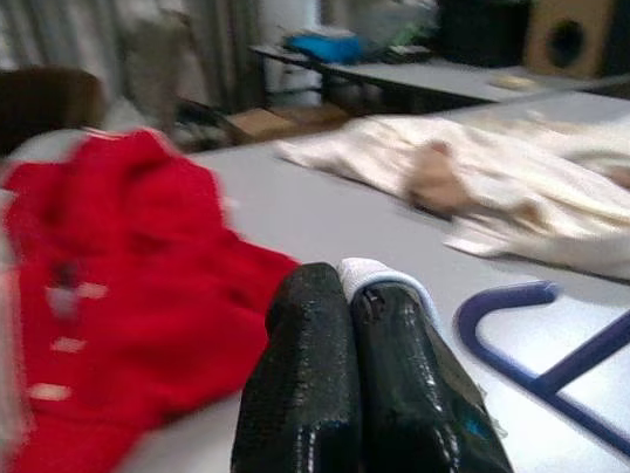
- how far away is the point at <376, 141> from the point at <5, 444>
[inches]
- 24.7in
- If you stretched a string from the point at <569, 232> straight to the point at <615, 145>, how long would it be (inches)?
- 9.0in
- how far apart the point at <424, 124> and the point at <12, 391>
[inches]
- 27.5in
